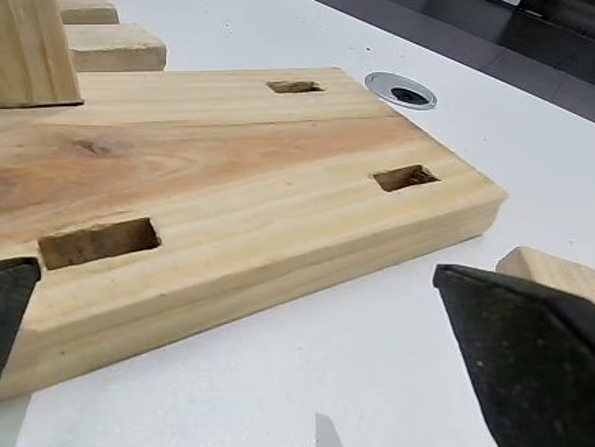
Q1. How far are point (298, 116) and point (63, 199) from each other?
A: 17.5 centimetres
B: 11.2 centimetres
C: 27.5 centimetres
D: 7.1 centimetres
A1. B

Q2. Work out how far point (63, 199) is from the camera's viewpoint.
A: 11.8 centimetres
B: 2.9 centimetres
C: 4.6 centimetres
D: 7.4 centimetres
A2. A

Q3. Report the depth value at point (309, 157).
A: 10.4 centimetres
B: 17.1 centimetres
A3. B

